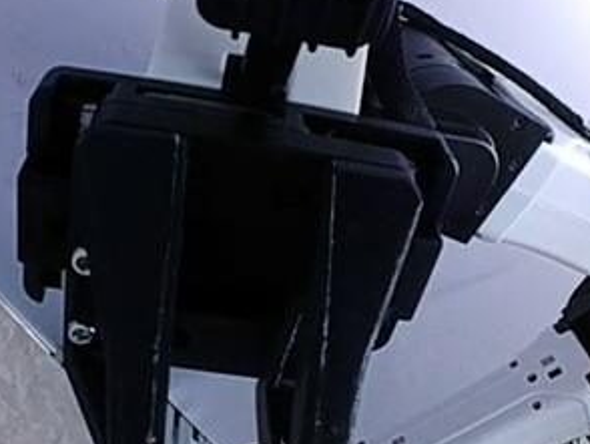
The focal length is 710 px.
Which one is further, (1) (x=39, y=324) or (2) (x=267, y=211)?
(1) (x=39, y=324)

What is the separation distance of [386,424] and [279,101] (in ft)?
1.942

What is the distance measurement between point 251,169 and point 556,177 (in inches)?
7.01

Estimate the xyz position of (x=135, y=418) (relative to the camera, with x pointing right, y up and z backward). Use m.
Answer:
(-0.025, -0.032, -0.110)

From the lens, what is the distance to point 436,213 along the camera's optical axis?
0.169 metres

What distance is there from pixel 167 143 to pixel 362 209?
0.037 m

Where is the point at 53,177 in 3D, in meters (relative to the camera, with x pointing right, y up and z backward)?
(-0.054, 0.010, -0.152)

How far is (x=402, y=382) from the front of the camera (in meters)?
0.672

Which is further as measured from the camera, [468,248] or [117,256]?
[468,248]

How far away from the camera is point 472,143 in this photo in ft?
0.760

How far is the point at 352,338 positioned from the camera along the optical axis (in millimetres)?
120

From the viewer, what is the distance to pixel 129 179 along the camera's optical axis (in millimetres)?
124

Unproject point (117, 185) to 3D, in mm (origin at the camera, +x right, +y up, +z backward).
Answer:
(-32, 6, -124)

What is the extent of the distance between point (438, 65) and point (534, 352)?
243mm

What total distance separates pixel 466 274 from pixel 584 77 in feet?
0.662

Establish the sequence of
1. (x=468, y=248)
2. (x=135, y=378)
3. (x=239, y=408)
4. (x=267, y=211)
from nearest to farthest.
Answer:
1. (x=135, y=378)
2. (x=267, y=211)
3. (x=468, y=248)
4. (x=239, y=408)

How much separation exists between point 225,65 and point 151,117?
32mm

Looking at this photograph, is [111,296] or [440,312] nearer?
[111,296]

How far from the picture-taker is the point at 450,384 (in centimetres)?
68.0

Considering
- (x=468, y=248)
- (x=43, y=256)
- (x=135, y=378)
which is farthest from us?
(x=468, y=248)

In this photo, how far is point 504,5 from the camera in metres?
0.535

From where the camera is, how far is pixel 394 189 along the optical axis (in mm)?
130

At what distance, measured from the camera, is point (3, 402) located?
0.445 meters
